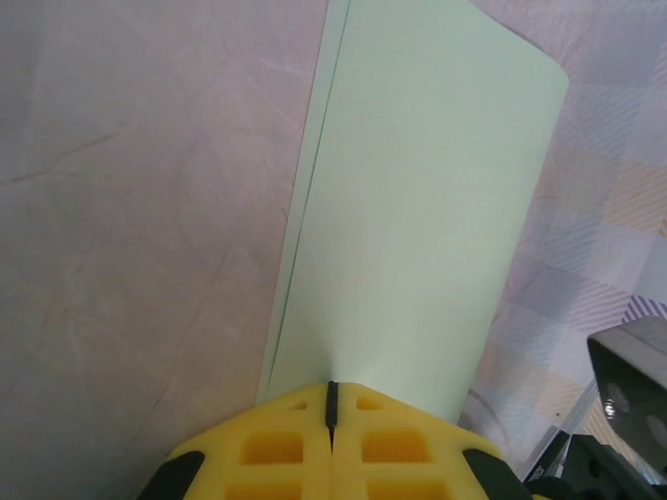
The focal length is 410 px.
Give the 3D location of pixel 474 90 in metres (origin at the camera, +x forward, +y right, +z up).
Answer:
(0.092, 0.033, 0.036)

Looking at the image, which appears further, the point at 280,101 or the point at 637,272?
the point at 637,272

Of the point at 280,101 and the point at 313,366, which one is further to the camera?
the point at 313,366

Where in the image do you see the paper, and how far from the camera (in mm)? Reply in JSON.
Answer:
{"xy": [417, 208], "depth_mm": 92}

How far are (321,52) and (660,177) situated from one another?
15.66 inches

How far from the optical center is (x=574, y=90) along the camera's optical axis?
0.139m

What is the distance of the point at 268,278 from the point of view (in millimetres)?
69

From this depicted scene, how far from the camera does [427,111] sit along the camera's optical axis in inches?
3.27

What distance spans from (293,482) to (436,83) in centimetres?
7.5

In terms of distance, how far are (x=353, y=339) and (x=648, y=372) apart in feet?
0.301

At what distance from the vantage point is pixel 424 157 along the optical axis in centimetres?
8.8

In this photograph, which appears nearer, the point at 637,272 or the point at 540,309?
the point at 540,309

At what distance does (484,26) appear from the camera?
3.43 inches

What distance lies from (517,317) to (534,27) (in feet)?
0.396

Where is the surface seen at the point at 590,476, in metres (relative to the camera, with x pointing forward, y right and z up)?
(0.159, 0.103, -0.089)

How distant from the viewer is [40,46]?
3.9 centimetres

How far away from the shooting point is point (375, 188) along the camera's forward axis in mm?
80

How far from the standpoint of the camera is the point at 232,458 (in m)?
0.062
